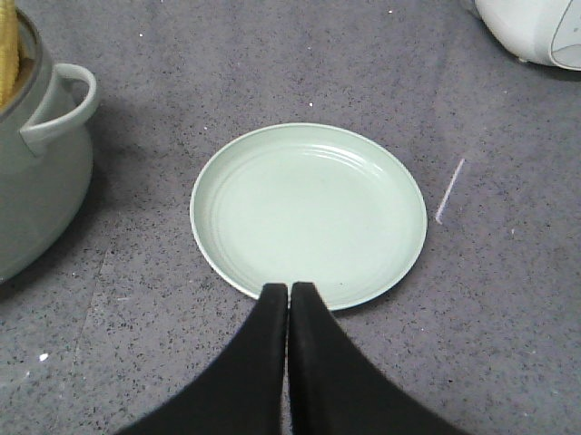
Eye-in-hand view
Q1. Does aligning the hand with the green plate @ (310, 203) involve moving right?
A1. Yes.

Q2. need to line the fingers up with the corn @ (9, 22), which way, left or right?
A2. Pretty sure it's left.

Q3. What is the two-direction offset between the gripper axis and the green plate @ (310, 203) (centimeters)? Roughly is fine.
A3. The gripper should go 2 centimeters right and 8 centimeters down.

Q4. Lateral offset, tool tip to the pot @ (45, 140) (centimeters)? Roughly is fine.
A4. My estimate is 16 centimeters left.

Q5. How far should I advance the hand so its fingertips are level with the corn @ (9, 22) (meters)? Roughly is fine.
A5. About 0.23 meters.

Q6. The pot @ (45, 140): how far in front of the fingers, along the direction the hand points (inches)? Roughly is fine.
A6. Roughly 8 inches.

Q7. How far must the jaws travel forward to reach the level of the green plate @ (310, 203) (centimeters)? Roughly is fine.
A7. 28 centimeters.

